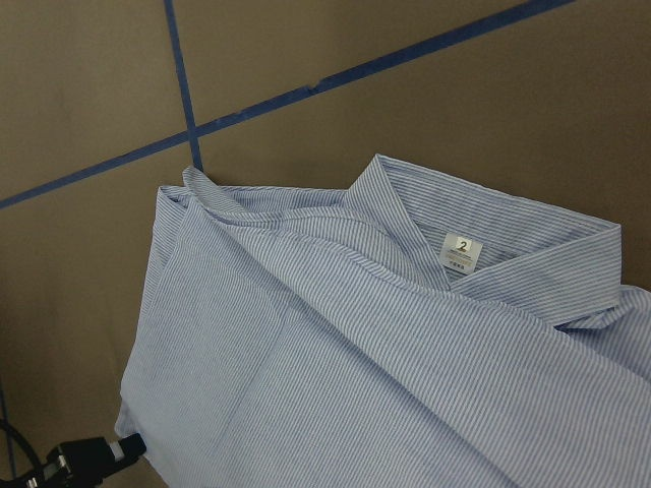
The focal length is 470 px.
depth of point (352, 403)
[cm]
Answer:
33.8 cm
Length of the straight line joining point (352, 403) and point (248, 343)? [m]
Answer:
0.101 m
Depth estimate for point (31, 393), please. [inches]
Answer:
22.6 in
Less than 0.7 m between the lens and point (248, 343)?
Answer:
yep
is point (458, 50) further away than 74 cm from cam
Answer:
nope
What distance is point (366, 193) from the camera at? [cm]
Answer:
34.6 cm
